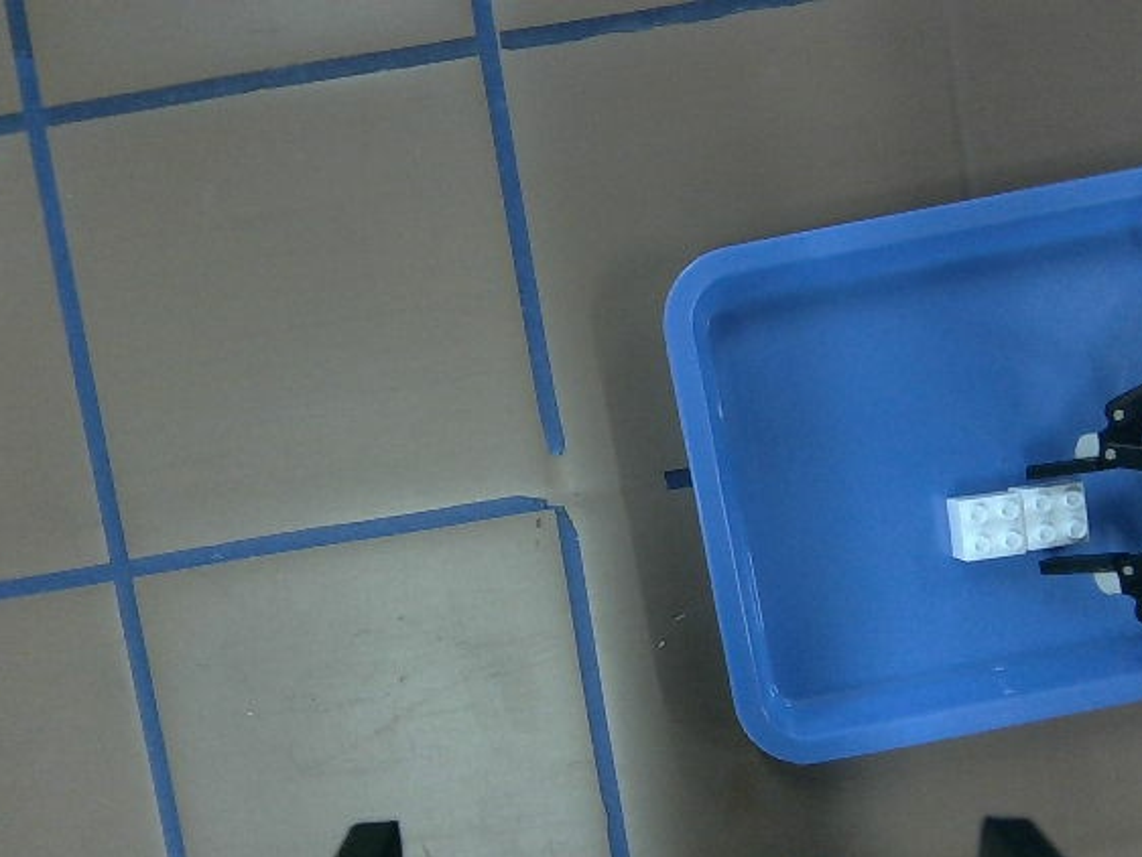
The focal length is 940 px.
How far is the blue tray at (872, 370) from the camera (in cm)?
48.3
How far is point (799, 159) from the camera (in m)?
0.500
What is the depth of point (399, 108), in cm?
49.6
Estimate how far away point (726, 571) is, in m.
0.481
